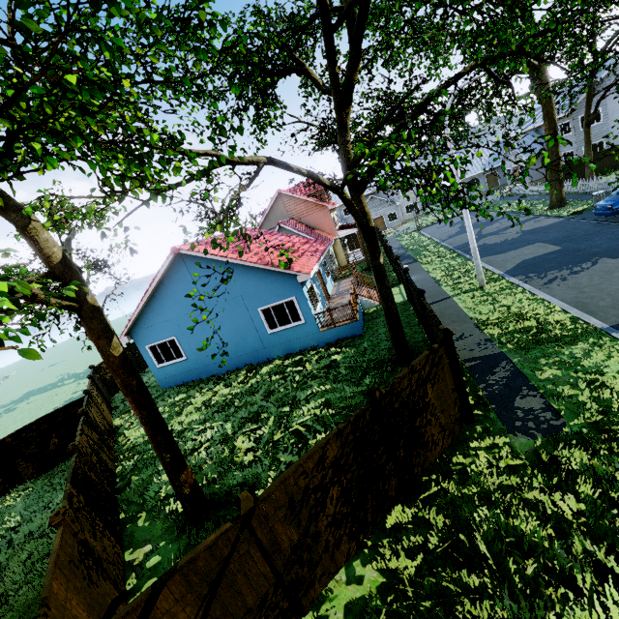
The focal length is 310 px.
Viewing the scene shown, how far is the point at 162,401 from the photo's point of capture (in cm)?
1600

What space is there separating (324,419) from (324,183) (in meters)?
7.44

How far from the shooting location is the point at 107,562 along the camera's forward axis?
6.86m

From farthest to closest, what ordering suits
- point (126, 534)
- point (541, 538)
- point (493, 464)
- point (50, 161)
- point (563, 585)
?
point (126, 534) > point (493, 464) > point (541, 538) > point (563, 585) > point (50, 161)

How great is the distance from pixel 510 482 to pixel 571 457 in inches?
46.3

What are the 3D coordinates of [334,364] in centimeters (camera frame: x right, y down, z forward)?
(104, 231, 1306)

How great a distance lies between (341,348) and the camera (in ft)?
46.9

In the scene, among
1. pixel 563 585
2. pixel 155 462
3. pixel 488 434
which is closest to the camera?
pixel 563 585

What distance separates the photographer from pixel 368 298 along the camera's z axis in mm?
17922

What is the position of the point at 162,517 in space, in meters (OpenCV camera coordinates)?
(-4.09, 5.82, 8.64)

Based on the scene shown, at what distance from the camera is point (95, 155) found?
12.7 feet

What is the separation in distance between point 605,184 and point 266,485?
3262 centimetres

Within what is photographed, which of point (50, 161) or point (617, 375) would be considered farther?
point (617, 375)

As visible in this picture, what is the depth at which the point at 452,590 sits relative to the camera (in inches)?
191

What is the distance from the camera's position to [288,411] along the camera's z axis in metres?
11.6

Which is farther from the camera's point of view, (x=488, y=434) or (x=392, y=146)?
(x=488, y=434)

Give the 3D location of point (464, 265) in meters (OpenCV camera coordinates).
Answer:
(9.84, -2.79, 19.62)

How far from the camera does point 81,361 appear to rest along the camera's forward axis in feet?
135

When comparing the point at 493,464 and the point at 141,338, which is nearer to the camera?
the point at 493,464

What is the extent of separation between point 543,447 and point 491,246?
18281 mm

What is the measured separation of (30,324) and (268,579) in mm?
4960

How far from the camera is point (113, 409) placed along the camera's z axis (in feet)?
58.1

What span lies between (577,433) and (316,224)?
1077 inches
